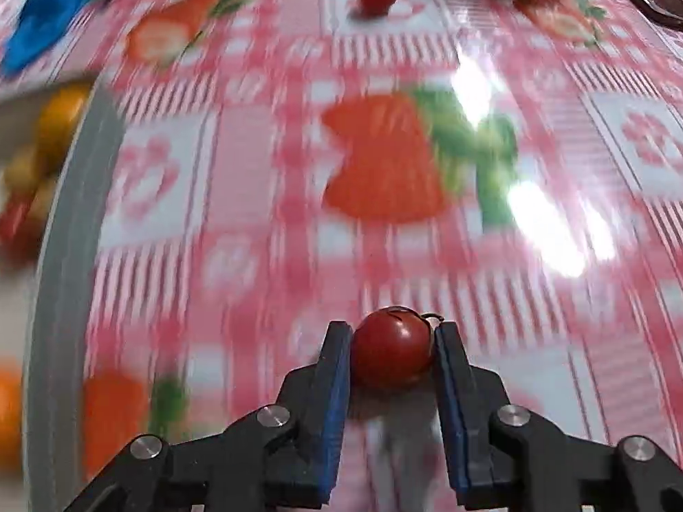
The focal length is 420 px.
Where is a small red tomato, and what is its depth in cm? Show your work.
Location: (391, 346)
Edges: (391, 306), (391, 387)
Apparent size = 387 - 306 = 81 px
True size ~ 2.2 cm
Distance from the camera = focal length * true size / apparent size = 420 * 2.2 / 81 = 11.4 cm
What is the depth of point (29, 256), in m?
0.125
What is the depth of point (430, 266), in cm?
14.3
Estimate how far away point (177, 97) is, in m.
0.180
